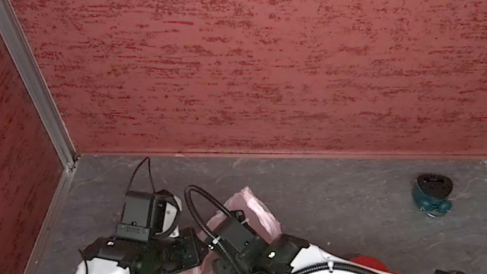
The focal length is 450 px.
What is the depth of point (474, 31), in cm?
98.5
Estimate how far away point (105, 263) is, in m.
0.589
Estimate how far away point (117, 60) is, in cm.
103.9
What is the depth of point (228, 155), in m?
1.267
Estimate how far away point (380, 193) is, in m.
1.165
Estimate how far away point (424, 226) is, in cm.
110.3
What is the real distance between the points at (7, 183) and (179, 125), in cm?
42.5
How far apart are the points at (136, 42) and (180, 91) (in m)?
0.153
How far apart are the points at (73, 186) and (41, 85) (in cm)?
26.0
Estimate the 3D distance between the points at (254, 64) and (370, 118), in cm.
34.6
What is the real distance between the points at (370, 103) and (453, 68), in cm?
20.2
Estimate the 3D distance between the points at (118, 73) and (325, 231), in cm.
62.1
